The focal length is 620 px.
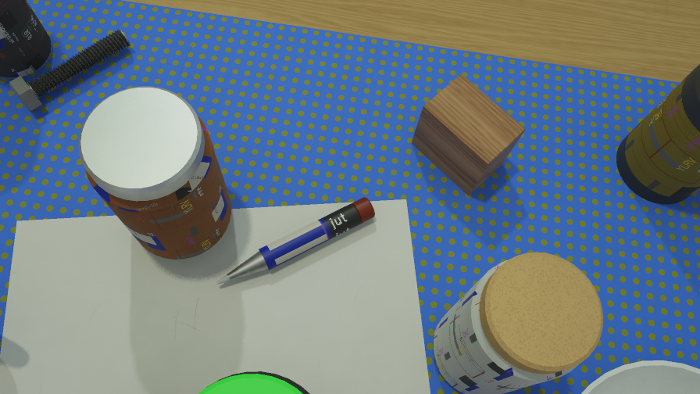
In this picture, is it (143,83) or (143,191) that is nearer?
(143,191)

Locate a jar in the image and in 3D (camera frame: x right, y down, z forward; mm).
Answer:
[519,326], at (82, 62, 298)

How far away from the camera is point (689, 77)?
0.403m

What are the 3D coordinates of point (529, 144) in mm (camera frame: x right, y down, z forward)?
(143, -42, 491)

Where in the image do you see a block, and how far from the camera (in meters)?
[466,134], 0.426 meters

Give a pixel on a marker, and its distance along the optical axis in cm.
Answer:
(304, 239), 43.3 cm

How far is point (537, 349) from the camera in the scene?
294 millimetres

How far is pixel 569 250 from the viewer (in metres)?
0.459

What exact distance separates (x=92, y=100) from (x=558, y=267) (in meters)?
0.369

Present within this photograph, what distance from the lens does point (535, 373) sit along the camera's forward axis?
0.302 metres

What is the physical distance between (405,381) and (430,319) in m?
0.047

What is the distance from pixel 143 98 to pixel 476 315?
0.217 metres

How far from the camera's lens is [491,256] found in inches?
17.87

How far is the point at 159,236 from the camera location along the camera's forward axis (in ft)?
1.268

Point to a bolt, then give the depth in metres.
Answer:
[68,69], 0.473 metres

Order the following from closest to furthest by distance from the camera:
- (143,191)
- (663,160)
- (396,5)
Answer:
(143,191), (663,160), (396,5)

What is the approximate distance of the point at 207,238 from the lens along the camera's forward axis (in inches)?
16.55

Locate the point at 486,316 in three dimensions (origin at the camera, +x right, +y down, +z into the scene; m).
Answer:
(0.066, 0.058, 0.301)

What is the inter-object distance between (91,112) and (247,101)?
163 mm

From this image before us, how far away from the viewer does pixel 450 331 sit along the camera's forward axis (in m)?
0.367
